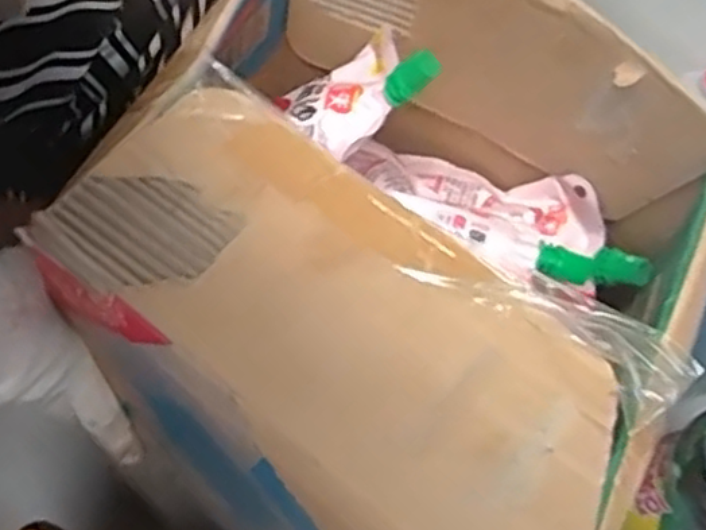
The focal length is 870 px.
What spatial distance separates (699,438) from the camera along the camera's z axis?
490 mm

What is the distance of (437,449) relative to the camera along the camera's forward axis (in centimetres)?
31.9

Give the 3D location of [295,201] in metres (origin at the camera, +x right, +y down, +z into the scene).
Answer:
(-0.024, -0.026, 0.363)

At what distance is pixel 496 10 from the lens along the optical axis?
0.442 metres

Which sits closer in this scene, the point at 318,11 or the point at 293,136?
the point at 293,136

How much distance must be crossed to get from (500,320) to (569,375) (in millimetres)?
33

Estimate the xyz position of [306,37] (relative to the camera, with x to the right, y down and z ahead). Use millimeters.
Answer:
(-28, -135, 518)

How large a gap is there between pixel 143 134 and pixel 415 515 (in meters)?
0.192

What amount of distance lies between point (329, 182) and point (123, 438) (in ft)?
0.596

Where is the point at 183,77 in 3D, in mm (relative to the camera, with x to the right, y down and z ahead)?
(-77, -85, 390)

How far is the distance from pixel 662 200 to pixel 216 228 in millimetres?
232

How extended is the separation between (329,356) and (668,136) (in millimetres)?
196

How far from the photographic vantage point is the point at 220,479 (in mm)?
397

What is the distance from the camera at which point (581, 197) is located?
49.7 cm

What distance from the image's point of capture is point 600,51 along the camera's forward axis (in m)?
0.422

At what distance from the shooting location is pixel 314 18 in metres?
0.506

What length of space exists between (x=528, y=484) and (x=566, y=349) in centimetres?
6.0

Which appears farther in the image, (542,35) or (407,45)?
(407,45)

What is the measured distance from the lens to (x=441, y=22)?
18.26 inches

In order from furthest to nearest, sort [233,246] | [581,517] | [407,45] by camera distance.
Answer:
[407,45] > [233,246] > [581,517]

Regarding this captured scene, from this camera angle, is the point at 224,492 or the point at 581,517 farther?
the point at 224,492

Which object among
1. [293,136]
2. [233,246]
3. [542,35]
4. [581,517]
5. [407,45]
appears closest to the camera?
[581,517]

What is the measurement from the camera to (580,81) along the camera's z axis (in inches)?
17.13
